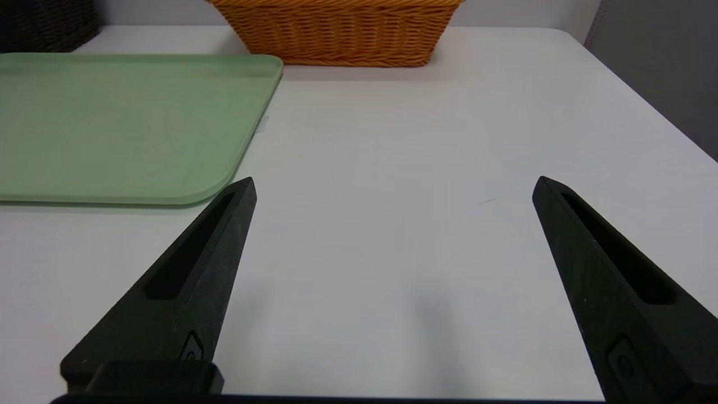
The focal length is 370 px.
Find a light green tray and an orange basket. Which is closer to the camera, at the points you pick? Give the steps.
Light green tray: at (128, 127), depth ~ 34.0 cm
Orange basket: at (330, 32), depth ~ 41.3 cm
Compare the depths: 34.0 < 41.3
Answer: light green tray
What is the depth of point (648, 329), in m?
0.07
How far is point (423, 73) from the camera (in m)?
0.43
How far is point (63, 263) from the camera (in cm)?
22.4
